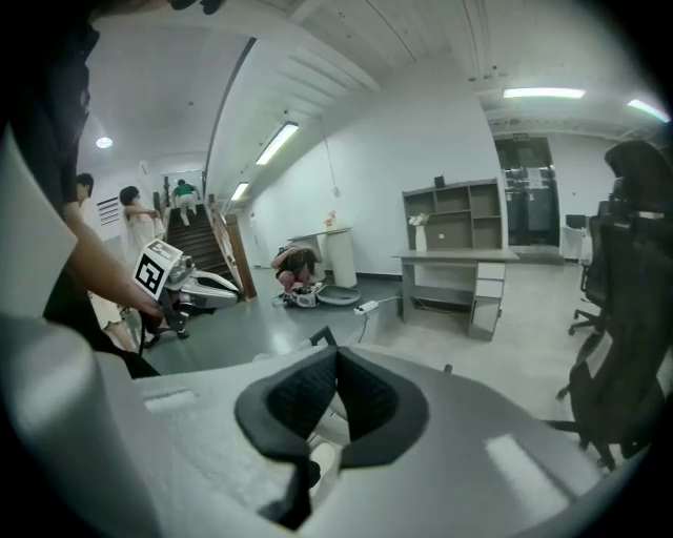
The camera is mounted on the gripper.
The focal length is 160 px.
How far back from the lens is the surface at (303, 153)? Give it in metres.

roughly 2.47 m

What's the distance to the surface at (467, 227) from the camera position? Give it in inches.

roughly 49 in

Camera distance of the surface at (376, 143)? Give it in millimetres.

roughly 1604 mm

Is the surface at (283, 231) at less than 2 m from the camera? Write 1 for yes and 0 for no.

0

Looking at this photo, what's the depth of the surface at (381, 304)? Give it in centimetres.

roughly 148 cm

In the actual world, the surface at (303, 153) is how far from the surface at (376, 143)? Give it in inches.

roughly 59 in

